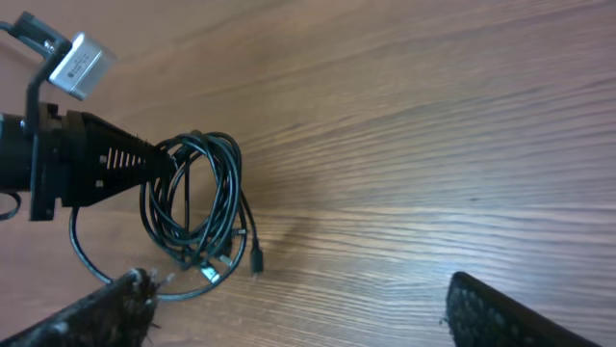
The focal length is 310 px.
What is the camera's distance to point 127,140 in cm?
25.8

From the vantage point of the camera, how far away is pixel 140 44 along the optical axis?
698 millimetres

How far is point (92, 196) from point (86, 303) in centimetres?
21.2

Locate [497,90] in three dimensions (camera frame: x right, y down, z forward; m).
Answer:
(0.199, -0.085, 0.321)

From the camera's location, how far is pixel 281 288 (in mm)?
351

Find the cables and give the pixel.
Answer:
(198,208)

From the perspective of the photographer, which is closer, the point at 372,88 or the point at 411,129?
the point at 411,129

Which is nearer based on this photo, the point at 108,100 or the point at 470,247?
the point at 470,247

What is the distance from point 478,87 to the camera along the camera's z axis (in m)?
0.332

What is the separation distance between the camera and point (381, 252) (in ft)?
1.035

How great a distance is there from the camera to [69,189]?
0.751 ft

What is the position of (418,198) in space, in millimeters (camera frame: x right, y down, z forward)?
(115, 26, 318)

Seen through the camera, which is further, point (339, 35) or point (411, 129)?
point (339, 35)

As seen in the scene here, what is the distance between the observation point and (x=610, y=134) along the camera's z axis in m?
0.265

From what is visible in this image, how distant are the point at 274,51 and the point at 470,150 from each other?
0.337 m

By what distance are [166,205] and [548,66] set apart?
1.305 ft

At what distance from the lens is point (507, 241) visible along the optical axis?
270 mm

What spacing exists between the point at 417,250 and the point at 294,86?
0.926 feet
